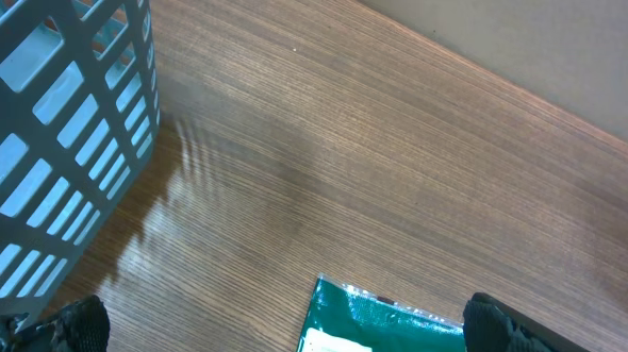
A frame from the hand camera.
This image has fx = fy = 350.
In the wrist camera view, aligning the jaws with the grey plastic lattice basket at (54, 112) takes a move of 10cm to the left and 4cm up.
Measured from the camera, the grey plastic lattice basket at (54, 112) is 15cm away.
